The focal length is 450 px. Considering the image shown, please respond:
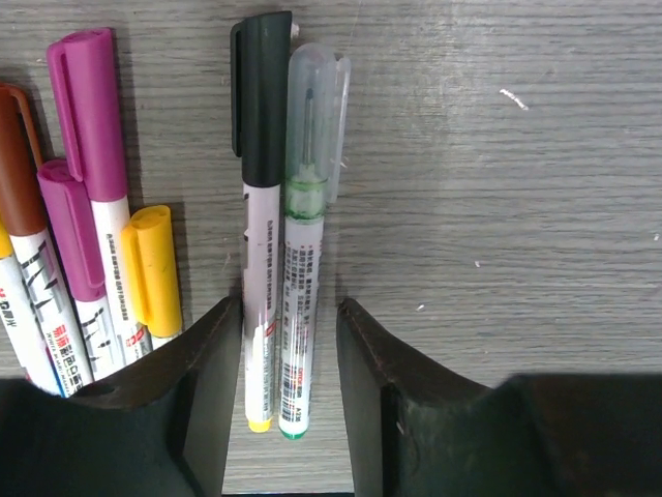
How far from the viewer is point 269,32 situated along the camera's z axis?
10.2 centimetres

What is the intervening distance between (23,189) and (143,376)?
71 millimetres

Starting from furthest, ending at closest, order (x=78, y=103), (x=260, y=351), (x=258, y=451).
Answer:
(x=258, y=451) > (x=260, y=351) > (x=78, y=103)

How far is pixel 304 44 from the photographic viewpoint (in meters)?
0.109

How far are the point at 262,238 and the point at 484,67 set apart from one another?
7.4 cm

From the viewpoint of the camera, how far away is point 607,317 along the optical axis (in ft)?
0.541

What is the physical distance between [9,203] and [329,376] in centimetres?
11.8

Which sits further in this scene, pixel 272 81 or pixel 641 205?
pixel 641 205

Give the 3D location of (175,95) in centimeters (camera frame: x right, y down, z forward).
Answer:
(-4.1, -4.0, 11.4)

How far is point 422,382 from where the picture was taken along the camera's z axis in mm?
78

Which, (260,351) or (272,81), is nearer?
(272,81)

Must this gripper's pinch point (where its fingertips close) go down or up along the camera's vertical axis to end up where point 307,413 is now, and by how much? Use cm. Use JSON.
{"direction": "down", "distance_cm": 4.2}

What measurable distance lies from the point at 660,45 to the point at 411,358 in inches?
4.09

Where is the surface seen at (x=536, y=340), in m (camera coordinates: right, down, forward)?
(0.074, 0.033, 0.168)

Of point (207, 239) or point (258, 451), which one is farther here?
point (258, 451)

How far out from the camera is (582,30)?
117 mm

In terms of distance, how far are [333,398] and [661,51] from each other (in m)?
0.147

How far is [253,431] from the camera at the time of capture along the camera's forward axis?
16.8 cm

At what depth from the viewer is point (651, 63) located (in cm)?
12.2

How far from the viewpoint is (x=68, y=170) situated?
11.7cm

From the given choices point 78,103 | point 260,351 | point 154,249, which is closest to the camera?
point 78,103

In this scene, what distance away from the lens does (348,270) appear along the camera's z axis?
0.146 metres

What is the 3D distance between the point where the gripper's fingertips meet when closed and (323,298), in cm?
1.3

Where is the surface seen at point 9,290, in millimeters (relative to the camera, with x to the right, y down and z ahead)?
(-97, 13, 127)

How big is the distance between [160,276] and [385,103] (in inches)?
3.16

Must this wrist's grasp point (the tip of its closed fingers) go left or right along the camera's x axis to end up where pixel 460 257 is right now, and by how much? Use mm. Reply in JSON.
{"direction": "right", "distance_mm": 56}

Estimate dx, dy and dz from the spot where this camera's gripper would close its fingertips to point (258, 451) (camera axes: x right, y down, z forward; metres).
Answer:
(-0.016, 0.067, 0.039)
